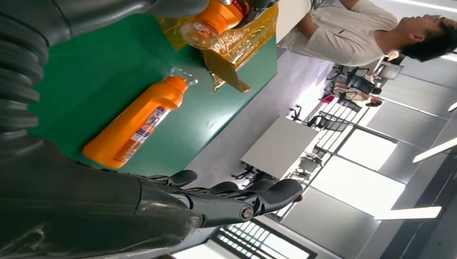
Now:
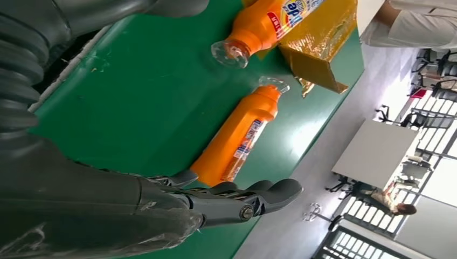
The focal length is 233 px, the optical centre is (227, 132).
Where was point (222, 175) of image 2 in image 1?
[117, 155]
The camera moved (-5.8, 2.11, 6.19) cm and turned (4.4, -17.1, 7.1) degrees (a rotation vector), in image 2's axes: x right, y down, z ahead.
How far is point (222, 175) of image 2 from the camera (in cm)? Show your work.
Match in image 1: (117, 155)
Lens distortion: small
With the camera's turn undone = (117, 155) rotated by (-4.4, 17.1, -7.1) degrees = (197, 179)
Parallax in x = 197 - 222 = -25 px
Pixels from centre = 197 - 227 = -30 px
Depth = (focal length * move right - pixels from centre * move ahead) / parallax = (233 * (-5.8) - (-30) * 6.19) / (-25) = (-1351.4 - (-185.7)) / (-25) = -1165.7 / (-25) = 46.6 cm
